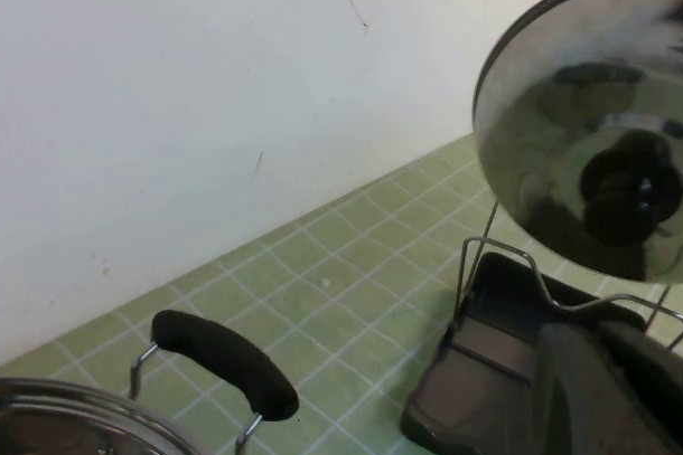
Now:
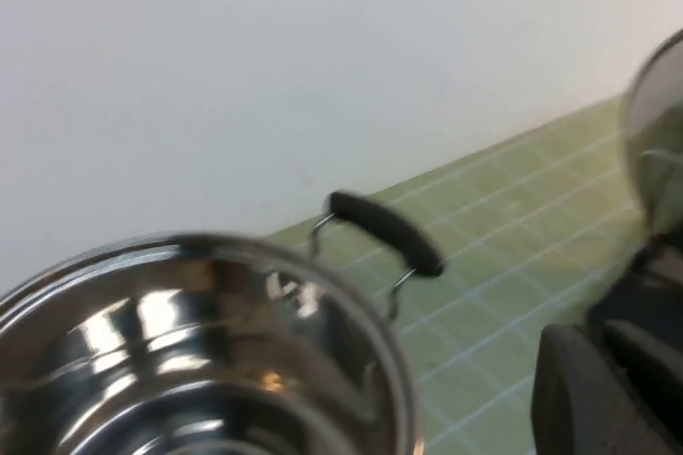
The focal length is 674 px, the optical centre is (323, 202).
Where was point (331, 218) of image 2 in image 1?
[157, 350]
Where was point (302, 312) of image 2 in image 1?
out of view
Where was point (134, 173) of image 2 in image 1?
out of view
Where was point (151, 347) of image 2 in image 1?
out of view
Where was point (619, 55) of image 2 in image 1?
[412, 127]
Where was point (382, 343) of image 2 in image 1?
out of view
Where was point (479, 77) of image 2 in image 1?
[291, 152]
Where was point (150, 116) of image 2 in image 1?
out of view
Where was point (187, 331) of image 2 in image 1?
out of view
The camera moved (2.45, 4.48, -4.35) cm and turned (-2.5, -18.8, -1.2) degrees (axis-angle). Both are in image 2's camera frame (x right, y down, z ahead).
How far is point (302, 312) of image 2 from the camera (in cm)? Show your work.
Match in image 1: out of view, so can't triangulate
Depth by eye ≈ 39.3 cm
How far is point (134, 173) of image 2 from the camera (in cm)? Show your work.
Match in image 1: out of view, so can't triangulate
Depth by eye ≈ 48.2 cm
